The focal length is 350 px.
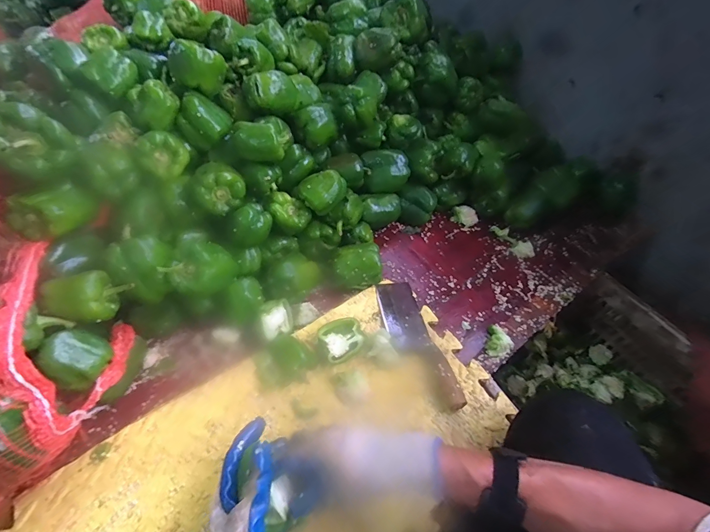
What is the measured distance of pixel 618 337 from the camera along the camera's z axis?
2.228 feet

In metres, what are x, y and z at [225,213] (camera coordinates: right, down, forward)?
(-0.196, -0.080, 0.534)

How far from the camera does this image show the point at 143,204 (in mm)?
509

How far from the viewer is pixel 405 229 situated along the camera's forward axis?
0.716m

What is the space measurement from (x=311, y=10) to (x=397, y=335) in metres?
0.648

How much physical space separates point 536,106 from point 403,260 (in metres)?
0.489

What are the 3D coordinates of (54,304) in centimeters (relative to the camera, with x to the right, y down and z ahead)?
(-37.4, 4.8, 44.2)

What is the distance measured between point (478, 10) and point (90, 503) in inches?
45.69

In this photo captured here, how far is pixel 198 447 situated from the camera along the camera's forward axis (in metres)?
0.447

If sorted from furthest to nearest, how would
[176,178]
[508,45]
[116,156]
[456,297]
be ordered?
[508,45] → [456,297] → [176,178] → [116,156]

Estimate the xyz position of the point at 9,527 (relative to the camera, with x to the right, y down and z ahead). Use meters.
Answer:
(-0.377, 0.287, 0.391)

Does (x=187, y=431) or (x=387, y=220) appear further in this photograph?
(x=387, y=220)

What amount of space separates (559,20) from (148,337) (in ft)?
2.719

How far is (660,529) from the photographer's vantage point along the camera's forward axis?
266 mm

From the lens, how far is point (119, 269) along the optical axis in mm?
461

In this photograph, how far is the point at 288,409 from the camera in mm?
479

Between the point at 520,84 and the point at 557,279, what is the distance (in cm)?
49.1

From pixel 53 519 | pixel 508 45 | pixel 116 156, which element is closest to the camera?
pixel 53 519

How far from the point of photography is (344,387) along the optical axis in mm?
481

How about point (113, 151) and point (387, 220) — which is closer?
point (113, 151)

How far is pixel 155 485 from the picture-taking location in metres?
0.420

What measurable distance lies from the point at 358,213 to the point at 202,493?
1.499 ft

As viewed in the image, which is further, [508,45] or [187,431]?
[508,45]
